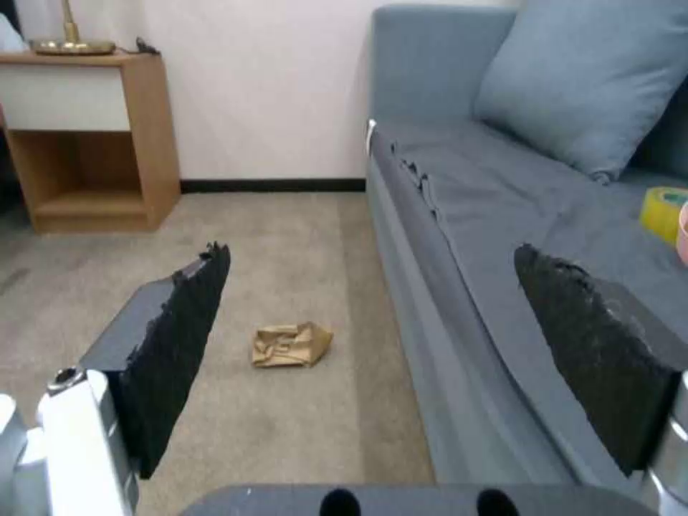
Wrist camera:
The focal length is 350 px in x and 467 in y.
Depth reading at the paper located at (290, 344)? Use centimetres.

79.4 cm

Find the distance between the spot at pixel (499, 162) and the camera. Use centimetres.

83.0 cm

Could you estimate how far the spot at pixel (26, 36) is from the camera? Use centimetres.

129.3 cm

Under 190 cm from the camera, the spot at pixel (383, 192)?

yep

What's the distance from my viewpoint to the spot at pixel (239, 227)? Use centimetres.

131.1 cm

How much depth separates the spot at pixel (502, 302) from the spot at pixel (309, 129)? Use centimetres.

109.4 cm

